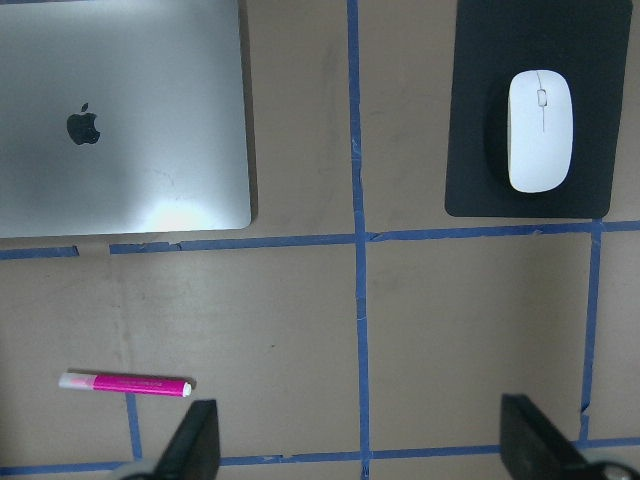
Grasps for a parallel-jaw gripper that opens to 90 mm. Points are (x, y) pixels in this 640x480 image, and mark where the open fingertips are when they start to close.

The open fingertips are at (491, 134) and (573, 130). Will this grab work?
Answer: Yes

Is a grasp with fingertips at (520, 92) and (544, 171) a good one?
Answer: No

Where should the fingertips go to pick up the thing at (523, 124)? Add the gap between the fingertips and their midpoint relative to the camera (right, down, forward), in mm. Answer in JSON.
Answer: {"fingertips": [[485, 132], [579, 131]], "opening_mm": 90, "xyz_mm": [200, -103, 442]}

